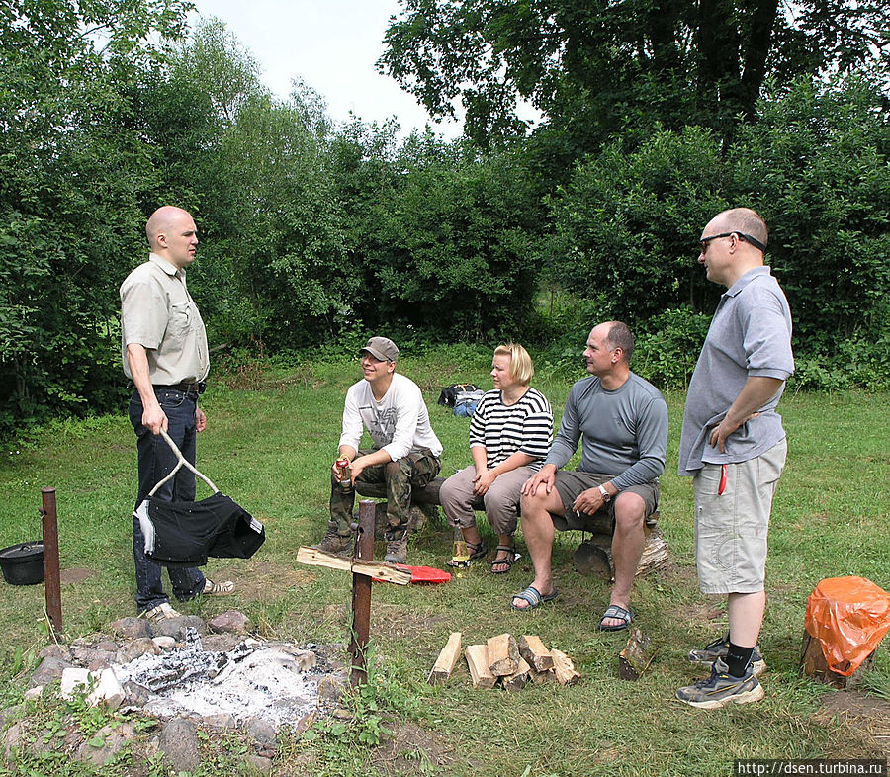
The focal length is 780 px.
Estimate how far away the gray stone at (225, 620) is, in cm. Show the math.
Edges: (207, 621), (249, 623)
Actual span ≈ 20.0 cm
Apparent span = √((249 - 207)² + (623 - 621)²) = 42 px
Distance = focal length × actual span / apparent span = 780 × 20.0 / 42 = 371.4 cm
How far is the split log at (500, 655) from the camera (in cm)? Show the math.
Edges: (503, 633), (503, 677)
Actual span ≈ 18.6 cm
Apparent span = 677 - 633 = 44 px
Distance = focal length × actual span / apparent span = 780 × 18.6 / 44 = 329.7 cm
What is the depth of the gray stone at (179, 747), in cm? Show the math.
Edges: (179, 716), (179, 772)
Actual span ≈ 19.7 cm
Apparent span = 772 - 716 = 56 px
Distance = focal length × actual span / apparent span = 780 × 19.7 / 56 = 274.4 cm
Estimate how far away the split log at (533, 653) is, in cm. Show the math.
Edges: (521, 635), (550, 670)
Actual span ≈ 19.5 cm
Apparent span = √((550 - 521)² + (670 - 635)²) = 45 px
Distance = focal length × actual span / apparent span = 780 × 19.5 / 45 = 338.0 cm
